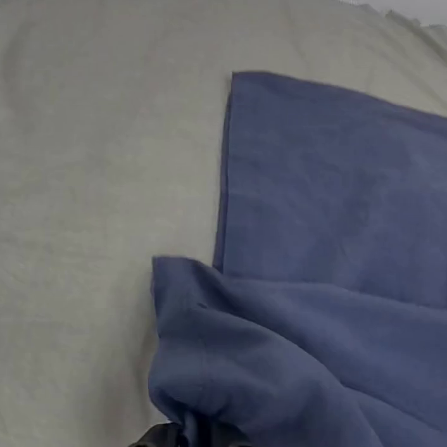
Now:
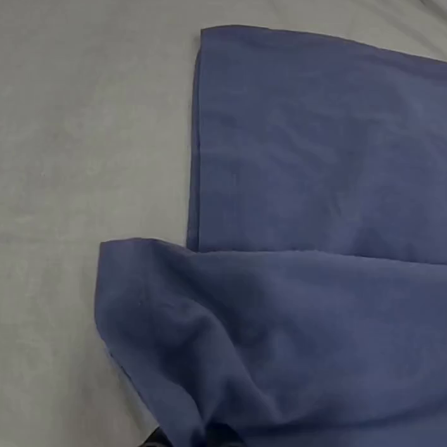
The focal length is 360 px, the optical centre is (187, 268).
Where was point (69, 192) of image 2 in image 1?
[108, 214]
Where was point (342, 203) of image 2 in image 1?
[346, 247]
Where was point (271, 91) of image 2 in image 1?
[292, 139]
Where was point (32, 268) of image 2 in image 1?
[72, 277]
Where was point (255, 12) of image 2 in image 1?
[282, 59]
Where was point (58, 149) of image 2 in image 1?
[99, 173]
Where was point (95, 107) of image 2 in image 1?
[134, 137]
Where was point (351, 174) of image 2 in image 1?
[356, 221]
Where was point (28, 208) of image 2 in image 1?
[69, 223]
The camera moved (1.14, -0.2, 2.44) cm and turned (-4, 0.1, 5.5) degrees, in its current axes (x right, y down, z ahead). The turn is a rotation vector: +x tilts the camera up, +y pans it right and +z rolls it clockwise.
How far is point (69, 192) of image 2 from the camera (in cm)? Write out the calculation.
In image 1: (108, 214)
Lens distortion: too large to triangulate
Estimated depth ~ 17.9 cm
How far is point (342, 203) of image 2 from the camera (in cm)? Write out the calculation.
In image 1: (346, 247)
Lens distortion: too large to triangulate
Estimated depth ~ 17.2 cm
